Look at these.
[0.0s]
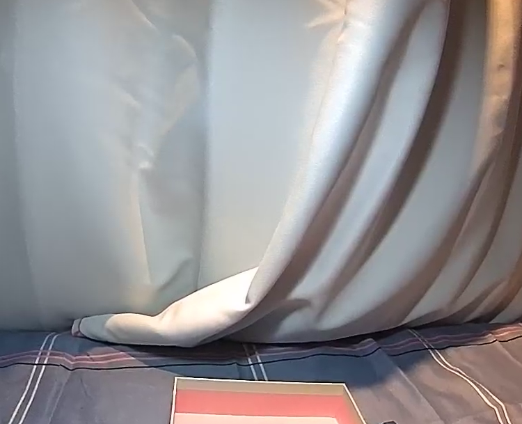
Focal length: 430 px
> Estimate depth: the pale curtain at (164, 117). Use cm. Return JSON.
{"result_cm": 52.8}
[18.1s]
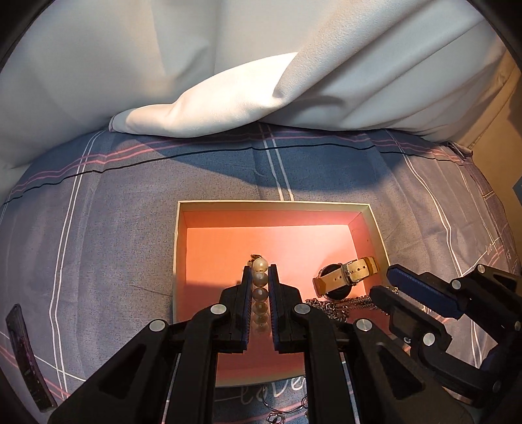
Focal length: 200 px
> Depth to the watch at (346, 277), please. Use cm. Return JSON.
{"result_cm": 15.4}
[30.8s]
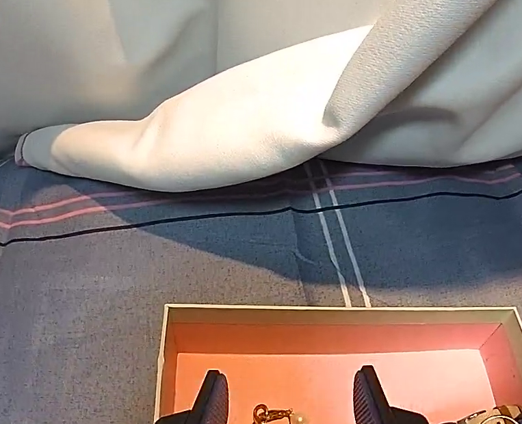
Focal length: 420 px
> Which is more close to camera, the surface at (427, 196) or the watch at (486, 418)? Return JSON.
{"result": "watch at (486, 418)"}
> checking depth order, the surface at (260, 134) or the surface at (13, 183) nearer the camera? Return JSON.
{"result": "surface at (260, 134)"}
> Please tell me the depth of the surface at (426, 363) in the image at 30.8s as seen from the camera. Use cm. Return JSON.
{"result_cm": 22.9}
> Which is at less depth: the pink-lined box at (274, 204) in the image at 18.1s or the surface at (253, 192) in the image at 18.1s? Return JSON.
{"result": "pink-lined box at (274, 204) in the image at 18.1s"}
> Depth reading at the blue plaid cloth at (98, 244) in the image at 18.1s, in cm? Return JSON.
{"result_cm": 17.5}
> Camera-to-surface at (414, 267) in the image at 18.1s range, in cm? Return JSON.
{"result_cm": 21.5}
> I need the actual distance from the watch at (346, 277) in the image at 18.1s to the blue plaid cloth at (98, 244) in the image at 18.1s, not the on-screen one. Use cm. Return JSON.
{"result_cm": 26.3}
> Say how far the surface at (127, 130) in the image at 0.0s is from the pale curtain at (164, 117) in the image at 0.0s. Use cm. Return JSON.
{"result_cm": 5.0}
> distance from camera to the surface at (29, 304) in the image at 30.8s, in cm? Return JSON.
{"result_cm": 25.1}
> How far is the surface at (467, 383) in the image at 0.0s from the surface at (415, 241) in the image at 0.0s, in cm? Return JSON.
{"result_cm": 21.8}
